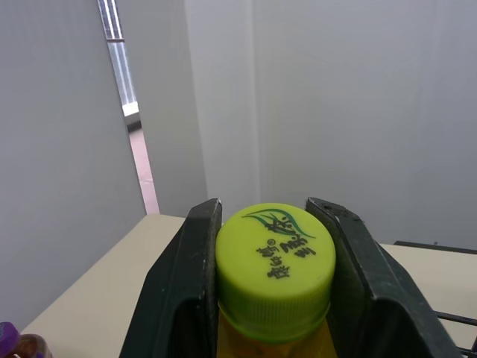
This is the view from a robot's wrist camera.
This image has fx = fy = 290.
With focus locked on the purple-capped bottle at [16, 344], does the lime cap at [276, 256] sit in front of the focus or behind the focus?
a. in front of the focus
b. behind the focus
-> a. in front of the focus
Trimming a strip off just one side edge, which side, left or right, would you crop to cut out the lime cap at [276, 256] but keep the purple-capped bottle at [16, 344]?
a. right
b. left
-> a. right
To swap the purple-capped bottle at [16, 344] and the lime cap at [276, 256], which way should someone at the camera slide the purple-capped bottle at [16, 344], left or right?
a. right
b. left
-> a. right
